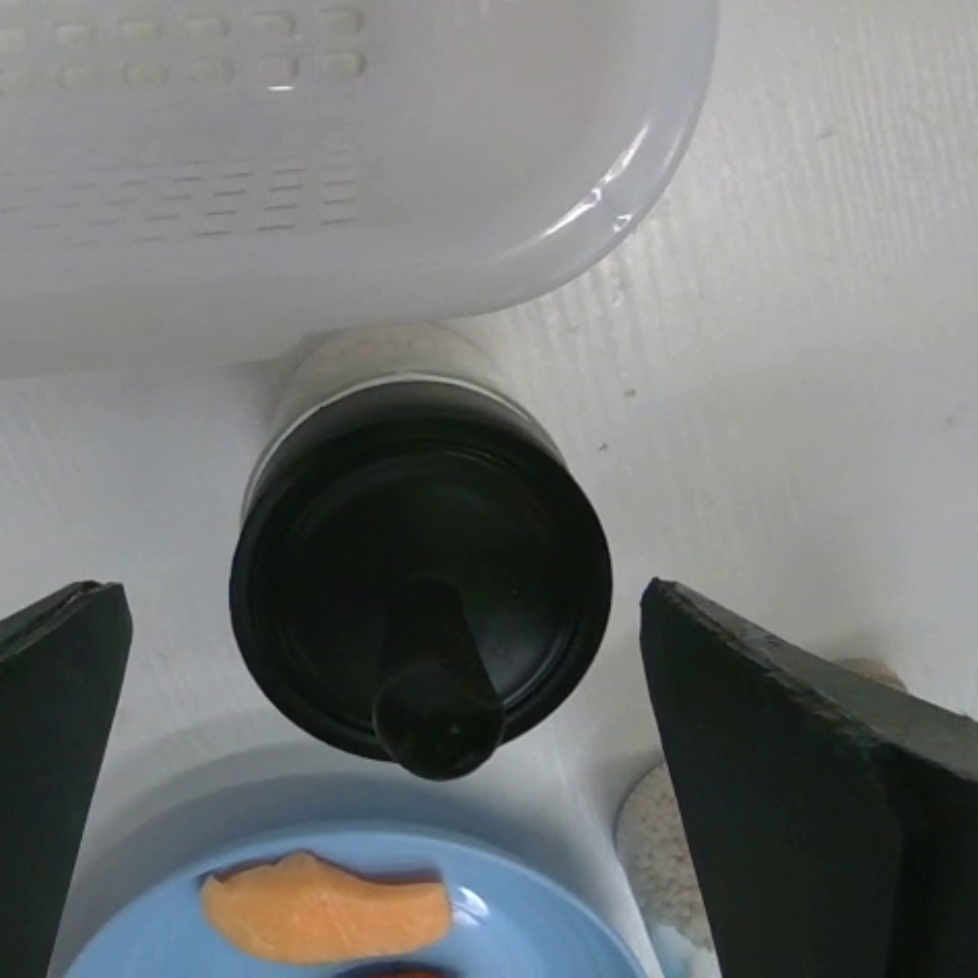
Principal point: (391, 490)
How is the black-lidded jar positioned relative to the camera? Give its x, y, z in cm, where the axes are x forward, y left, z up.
(13.7, -0.5, -1.4)
